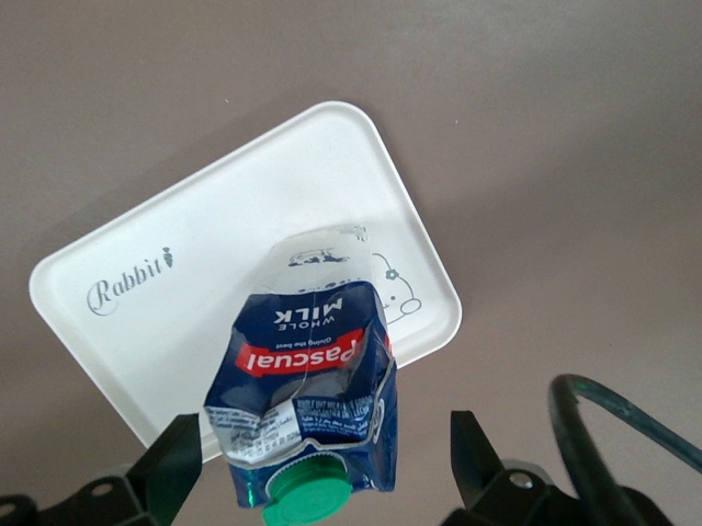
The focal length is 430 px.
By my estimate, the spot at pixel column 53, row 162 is 32.0 cm from the camera.
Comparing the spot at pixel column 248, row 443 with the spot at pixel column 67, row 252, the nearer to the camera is the spot at pixel column 248, row 443.
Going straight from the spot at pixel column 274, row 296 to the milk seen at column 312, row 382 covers 7.6 cm.
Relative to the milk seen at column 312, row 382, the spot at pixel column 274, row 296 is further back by 6.5 cm.
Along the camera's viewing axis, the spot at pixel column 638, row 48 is 31.2 cm out.
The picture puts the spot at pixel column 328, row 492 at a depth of 15.6 cm.
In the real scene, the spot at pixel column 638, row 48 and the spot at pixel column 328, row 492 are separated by 36.4 cm, point to point.
